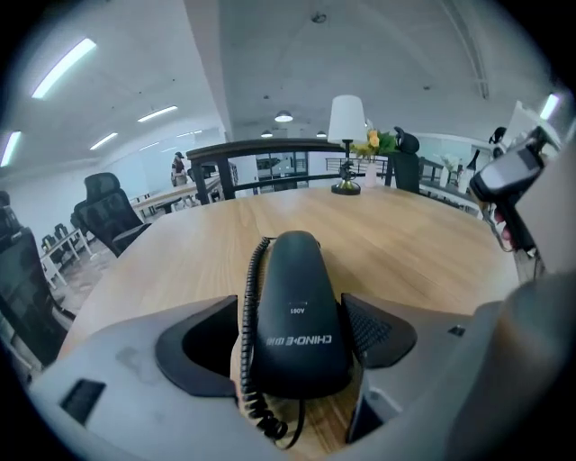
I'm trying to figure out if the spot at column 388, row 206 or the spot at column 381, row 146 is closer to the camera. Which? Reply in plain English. Should be the spot at column 388, row 206.
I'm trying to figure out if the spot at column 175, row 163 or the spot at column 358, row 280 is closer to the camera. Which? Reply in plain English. Should be the spot at column 358, row 280.
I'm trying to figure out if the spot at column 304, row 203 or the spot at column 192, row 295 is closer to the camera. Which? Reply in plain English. Should be the spot at column 192, row 295.
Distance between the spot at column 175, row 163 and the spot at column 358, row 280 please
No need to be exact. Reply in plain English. ~410 centimetres
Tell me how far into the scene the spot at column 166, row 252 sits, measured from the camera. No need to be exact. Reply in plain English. Maybe 23 centimetres.
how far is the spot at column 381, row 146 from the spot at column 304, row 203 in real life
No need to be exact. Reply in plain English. 49 centimetres
